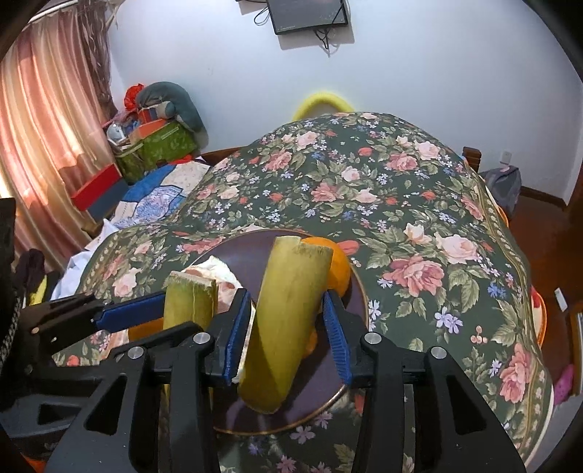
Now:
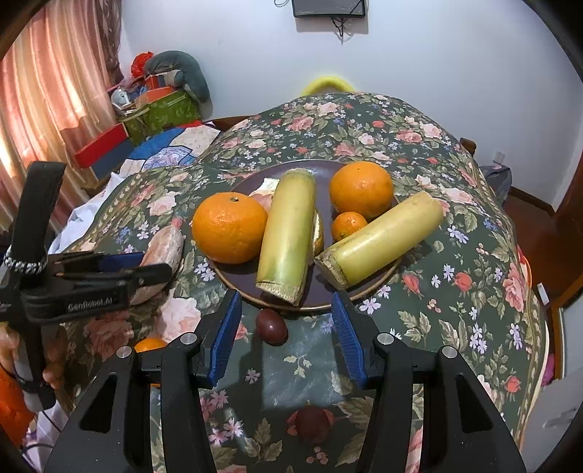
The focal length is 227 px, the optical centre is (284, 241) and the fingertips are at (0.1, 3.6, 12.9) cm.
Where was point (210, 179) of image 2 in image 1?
[167, 254]
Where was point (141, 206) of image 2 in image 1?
[108, 283]
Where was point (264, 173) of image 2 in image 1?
[216, 250]
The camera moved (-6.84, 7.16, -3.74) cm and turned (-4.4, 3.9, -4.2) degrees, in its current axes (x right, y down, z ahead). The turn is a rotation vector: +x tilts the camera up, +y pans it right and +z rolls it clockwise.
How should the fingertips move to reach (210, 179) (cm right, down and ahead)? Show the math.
Match in image 1: (167, 254)
Lens distortion: too large to triangulate
Depth by eye ~ 30.5 cm
Right of the camera ~ -10.8 cm
Down from the camera ~ -8.9 cm
From the fingertips = (right, down, depth) - fingertips = (-10.8, -8.9, 30.5) - (0.1, 3.6, 12.9) = (-10.9, -12.5, 17.6) cm
Would the fingertips close on that exact spot? no
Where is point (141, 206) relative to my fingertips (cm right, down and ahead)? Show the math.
Match in image 1: (108, 283)
Lens distortion: too large to triangulate
Depth by eye ~ 26.7 cm
Right of the camera ~ -20.0 cm
Down from the camera ~ -4.9 cm
From the fingertips = (right, down, depth) - fingertips = (-20.0, -4.9, 26.7) - (0.1, 3.6, 12.9) = (-20.1, -8.5, 13.8) cm
Would the fingertips close on that exact spot? no
